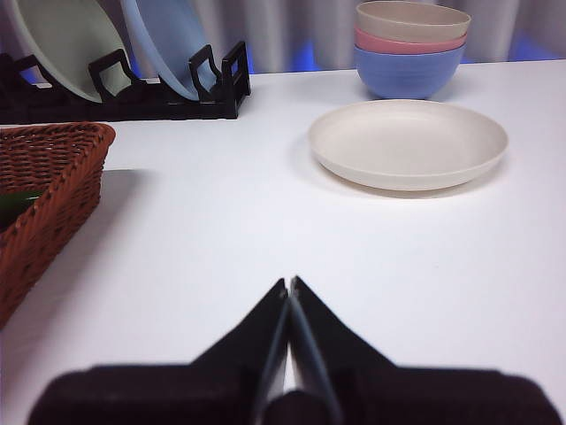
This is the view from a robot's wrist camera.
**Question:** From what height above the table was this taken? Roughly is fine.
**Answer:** About 0.20 metres

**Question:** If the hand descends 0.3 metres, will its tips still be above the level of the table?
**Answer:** No

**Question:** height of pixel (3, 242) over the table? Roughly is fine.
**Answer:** About 0.07 metres

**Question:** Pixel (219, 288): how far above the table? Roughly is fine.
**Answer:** About 0.00 metres

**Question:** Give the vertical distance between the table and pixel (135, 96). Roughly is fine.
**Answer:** About 0.02 metres

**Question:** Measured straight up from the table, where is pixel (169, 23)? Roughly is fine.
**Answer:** About 0.12 metres

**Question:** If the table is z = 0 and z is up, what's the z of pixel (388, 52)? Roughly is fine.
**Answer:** About 0.08 metres

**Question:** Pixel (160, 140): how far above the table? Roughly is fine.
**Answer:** About 0.00 metres

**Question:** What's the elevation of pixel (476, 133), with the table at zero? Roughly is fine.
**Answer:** About 0.02 metres

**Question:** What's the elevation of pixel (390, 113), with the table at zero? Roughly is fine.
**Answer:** About 0.02 metres

